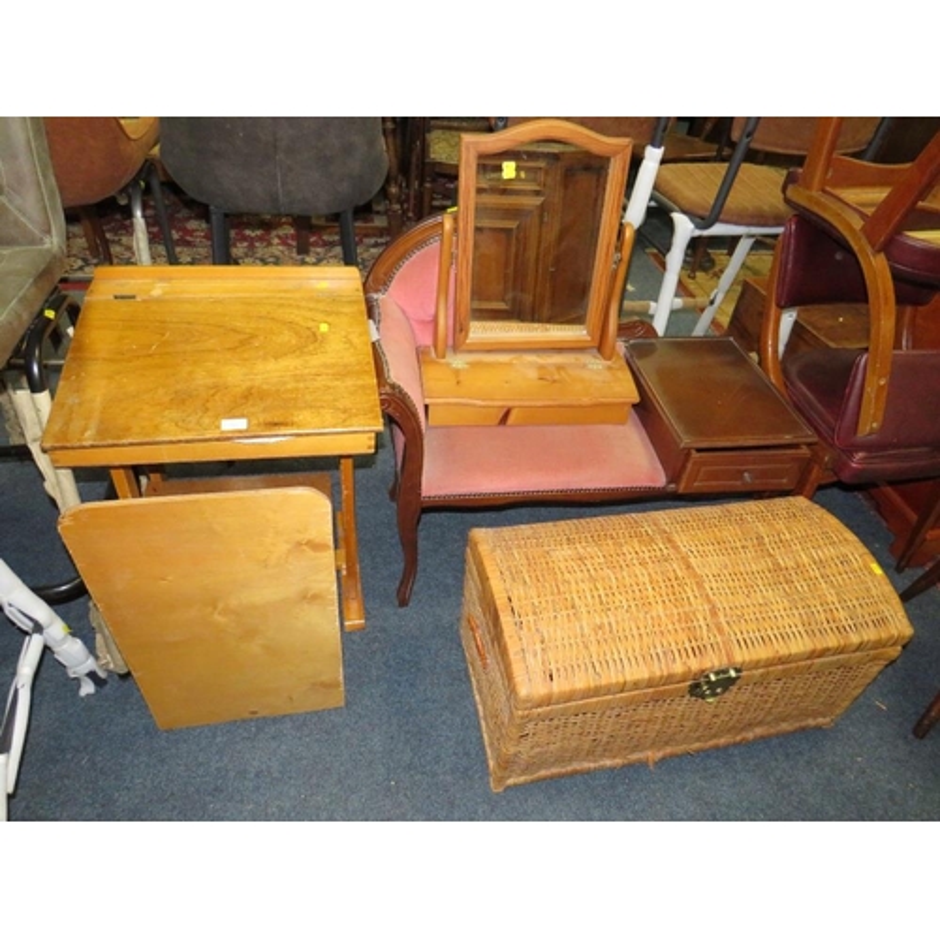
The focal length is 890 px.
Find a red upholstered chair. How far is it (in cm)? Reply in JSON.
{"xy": [478, 446], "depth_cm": 182.5}
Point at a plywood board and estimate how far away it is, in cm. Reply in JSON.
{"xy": [219, 600], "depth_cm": 149.8}
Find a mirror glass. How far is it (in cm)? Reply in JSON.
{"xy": [536, 239], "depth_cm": 180.9}
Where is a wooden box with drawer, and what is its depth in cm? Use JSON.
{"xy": [717, 418], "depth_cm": 181.5}
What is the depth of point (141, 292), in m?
1.686
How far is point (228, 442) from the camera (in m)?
1.455
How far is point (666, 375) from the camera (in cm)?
192.0
